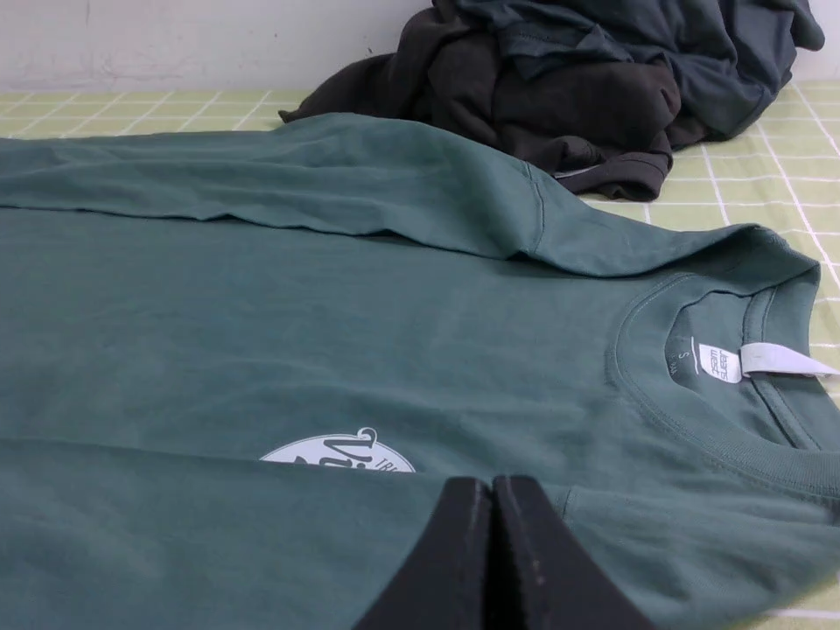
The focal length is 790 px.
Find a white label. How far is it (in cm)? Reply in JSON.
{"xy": [718, 361], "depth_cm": 37.7}
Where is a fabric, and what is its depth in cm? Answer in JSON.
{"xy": [326, 294], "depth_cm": 44.4}
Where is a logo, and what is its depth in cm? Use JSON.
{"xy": [341, 451], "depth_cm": 33.9}
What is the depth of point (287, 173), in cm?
52.4
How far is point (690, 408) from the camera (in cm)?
35.0
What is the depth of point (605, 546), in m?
0.290
